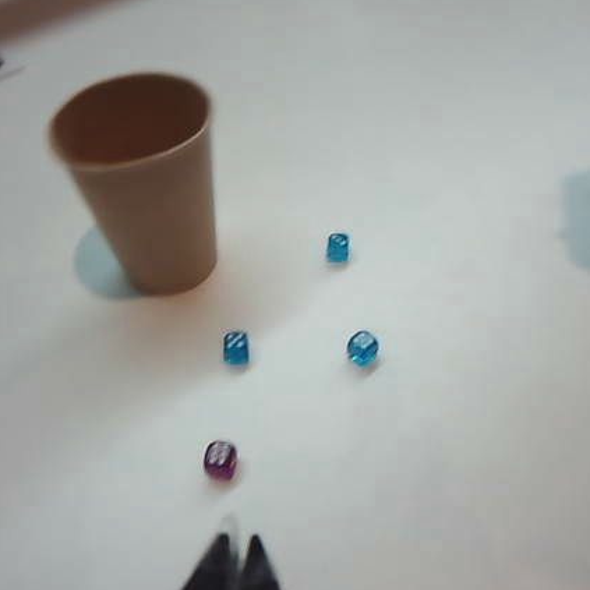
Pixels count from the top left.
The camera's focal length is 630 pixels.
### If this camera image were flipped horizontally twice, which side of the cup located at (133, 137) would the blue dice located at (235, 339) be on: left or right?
right

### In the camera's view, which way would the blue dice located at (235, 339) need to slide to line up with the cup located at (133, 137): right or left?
left

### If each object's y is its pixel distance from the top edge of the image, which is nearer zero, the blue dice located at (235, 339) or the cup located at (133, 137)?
the cup

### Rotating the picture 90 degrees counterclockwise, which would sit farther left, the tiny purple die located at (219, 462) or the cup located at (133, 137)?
the cup

